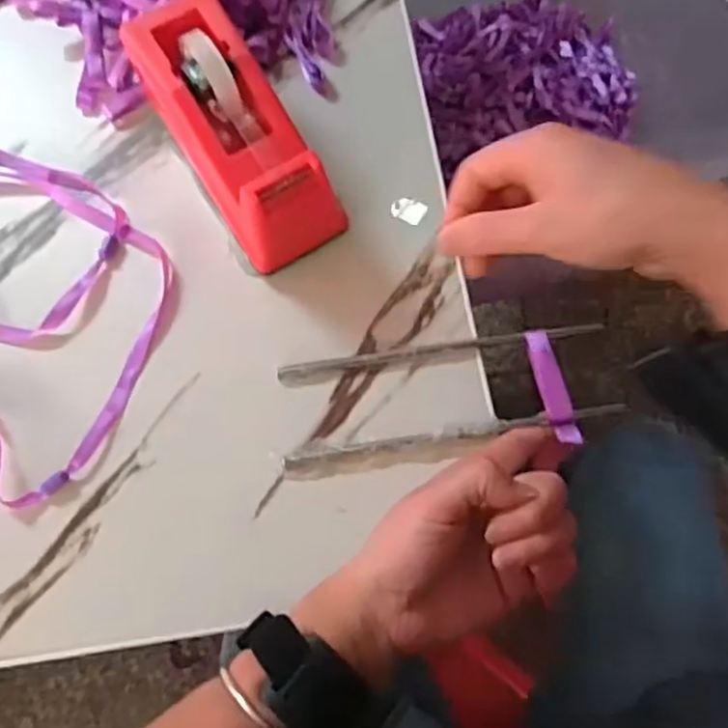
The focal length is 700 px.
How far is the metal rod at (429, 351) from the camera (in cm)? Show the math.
Edges: (277, 376), (595, 324)
Real size ≈ 18.0 cm
Size in pixels = √((595 − 277)² + (376 − 324)²) = 322 px
Distance from the camera = focal length × real size ÷ size in pixels = 700 × 18.0 ÷ 322 = 39.1 cm
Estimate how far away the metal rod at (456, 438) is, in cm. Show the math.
Edges: (283, 459), (622, 412)
Real size ≈ 18.2 cm
Size in pixels = √((622 − 283)² + (459 − 412)²) = 342 px
Distance from the camera = focal length × real size ÷ size in pixels = 700 × 18.2 ÷ 342 = 37.3 cm
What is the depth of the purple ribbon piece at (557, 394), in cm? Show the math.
Edges: (532, 330), (571, 444)
Real size ≈ 6.4 cm
Size in pixels = √((571 − 532)² + (444 − 330)²) = 120 px
Distance from the camera = focal length × real size ÷ size in pixels = 700 × 6.4 ÷ 120 = 37.3 cm
